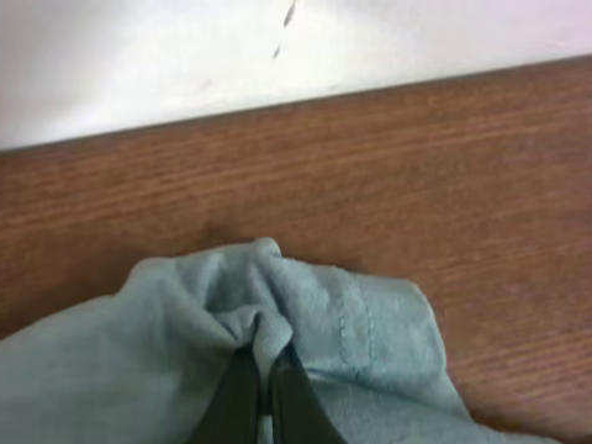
Q: What's the depth of the surface at [583, 370] in this frame in cm?
A: 11.4 cm
Q: Could you estimate how far the surface at [141, 205] is from the camera in cm?
A: 11.6 cm
Q: So how far away from us is the surface at [47, 130] in this picture in cm?
A: 11.4 cm
